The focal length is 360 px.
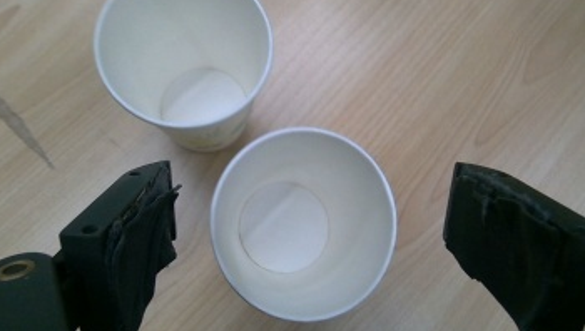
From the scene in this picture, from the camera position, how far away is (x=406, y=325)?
211 millimetres

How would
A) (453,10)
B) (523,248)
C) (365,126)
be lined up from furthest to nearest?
(453,10)
(365,126)
(523,248)

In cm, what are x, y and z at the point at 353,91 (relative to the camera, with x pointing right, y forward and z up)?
(3.9, 23.8, 4.8)

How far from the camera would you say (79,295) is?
66 millimetres

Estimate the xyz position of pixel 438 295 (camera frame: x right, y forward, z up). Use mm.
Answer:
(87, 217, -77)

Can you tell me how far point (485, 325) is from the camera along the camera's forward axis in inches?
8.51

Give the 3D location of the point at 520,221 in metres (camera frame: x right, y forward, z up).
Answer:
(0.047, 0.077, -0.012)

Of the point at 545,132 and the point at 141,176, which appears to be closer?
the point at 141,176

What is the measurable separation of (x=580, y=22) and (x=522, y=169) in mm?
121

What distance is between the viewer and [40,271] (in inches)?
2.41

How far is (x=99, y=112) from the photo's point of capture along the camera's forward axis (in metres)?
0.216

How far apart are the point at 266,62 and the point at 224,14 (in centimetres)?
4.2

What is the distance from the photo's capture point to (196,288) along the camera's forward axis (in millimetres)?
201

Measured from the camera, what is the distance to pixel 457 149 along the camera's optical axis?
23.8 centimetres

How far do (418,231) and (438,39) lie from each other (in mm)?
131

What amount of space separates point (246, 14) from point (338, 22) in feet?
0.336

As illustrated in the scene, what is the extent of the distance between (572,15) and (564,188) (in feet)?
0.414

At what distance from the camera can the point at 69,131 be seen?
21.1 cm

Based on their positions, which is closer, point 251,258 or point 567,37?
point 251,258

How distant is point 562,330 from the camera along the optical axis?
0.240 feet

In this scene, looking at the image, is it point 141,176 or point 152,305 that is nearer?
point 141,176

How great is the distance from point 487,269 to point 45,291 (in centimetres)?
9.2

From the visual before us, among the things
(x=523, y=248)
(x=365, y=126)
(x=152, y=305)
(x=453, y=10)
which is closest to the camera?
(x=523, y=248)
